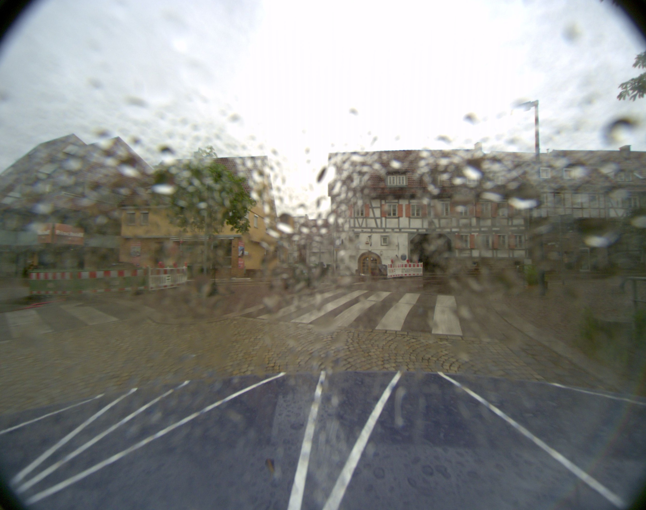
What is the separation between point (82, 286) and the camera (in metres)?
10.8

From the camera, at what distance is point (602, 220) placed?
65.3ft

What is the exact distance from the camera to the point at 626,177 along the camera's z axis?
20.5 m

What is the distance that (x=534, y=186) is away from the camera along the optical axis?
63.4 ft

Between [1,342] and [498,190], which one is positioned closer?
[1,342]

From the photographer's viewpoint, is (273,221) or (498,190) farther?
(273,221)

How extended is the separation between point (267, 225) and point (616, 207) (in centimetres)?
3200

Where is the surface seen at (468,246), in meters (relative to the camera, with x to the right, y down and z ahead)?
(12.80, -1.01, 20.08)

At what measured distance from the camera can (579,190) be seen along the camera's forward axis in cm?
1973

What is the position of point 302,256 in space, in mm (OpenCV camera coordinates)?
(-4339, -124, 44496)

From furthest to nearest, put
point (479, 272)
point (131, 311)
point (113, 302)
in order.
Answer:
point (479, 272)
point (113, 302)
point (131, 311)

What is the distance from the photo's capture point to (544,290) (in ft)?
22.2

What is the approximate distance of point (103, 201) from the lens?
831 inches

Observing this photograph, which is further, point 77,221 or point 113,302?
point 77,221

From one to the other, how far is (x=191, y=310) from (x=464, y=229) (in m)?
21.0

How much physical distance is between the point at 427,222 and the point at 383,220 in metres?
3.77

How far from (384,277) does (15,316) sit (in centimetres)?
1763

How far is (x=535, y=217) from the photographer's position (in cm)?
1932

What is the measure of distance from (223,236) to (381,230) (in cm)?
1332

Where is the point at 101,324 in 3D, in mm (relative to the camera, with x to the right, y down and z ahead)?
(-5530, 1663, 5638)

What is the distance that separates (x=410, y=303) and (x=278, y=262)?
27.6 m

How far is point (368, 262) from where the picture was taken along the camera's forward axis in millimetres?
19727

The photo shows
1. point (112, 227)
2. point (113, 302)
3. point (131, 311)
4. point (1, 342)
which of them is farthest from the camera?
point (112, 227)
